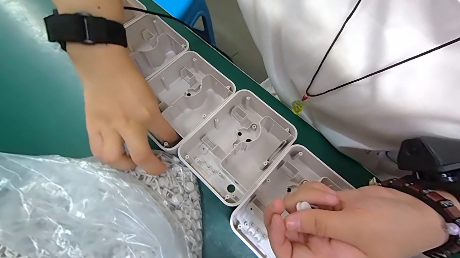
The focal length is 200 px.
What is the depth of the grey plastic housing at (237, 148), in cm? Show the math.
Opposite edges: (202, 182), (274, 110)
Actual size ≈ 13.3 cm
Size in the image = √((274 - 202)² + (182 - 110)²) = 102 px
Depth = focal length · actual size / size in the image = 200 · 13.3 / 102 = 26.1 cm
